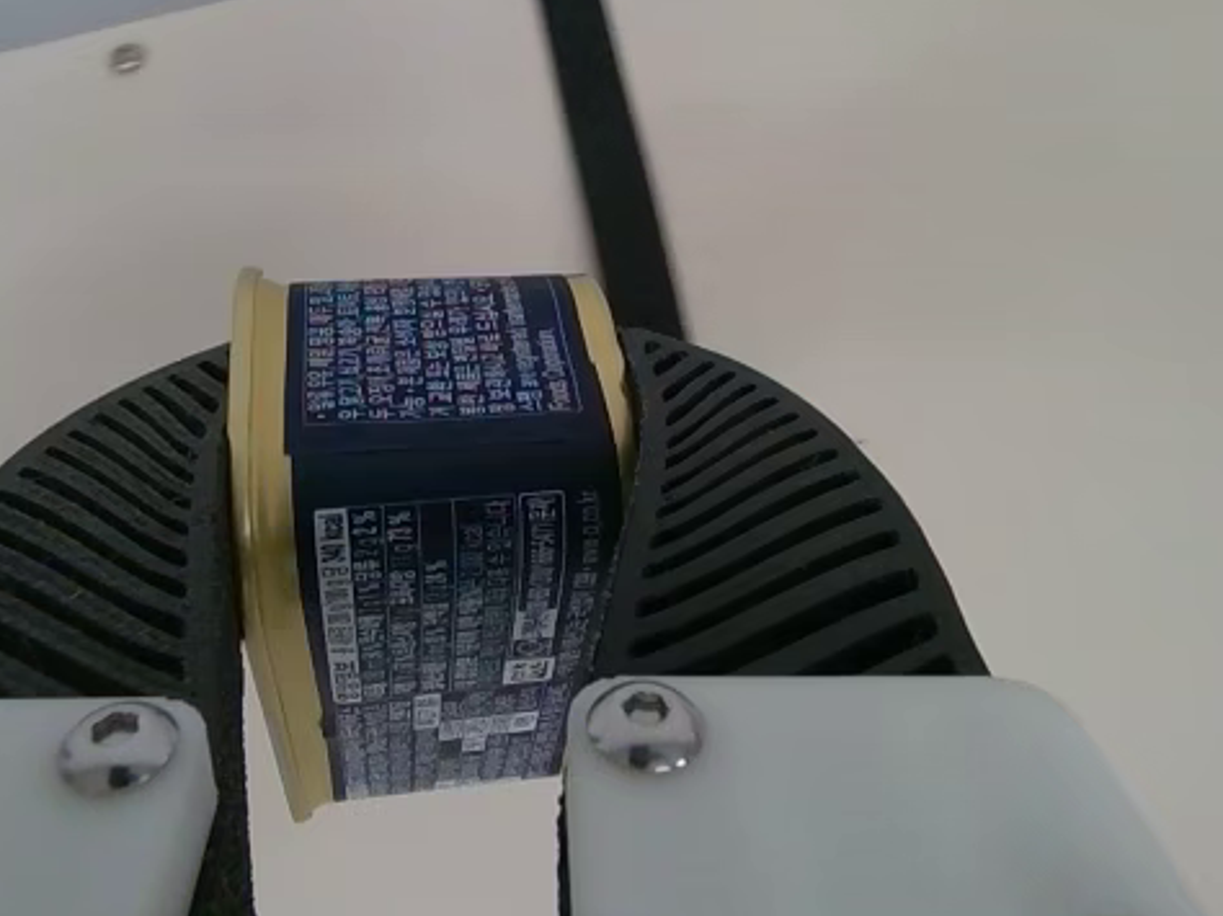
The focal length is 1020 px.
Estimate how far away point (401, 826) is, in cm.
27.5
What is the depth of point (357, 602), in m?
0.107
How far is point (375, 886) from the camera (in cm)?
27.0
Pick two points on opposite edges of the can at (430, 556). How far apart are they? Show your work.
Physical size ≈ 6.3 cm
Edges: (430, 279), (430, 788)
Size in pixels = 788 - 279 = 509 px
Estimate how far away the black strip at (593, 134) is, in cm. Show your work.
Physical size ≈ 2.2 cm
Edges: (571, 139), (634, 125)
Size in pixels = √((634 - 571)² + (139 - 125)²) = 65 px
Distance = focal length × physical size / size in pixels = 1020 × 2.2 / 65 = 34.5 cm
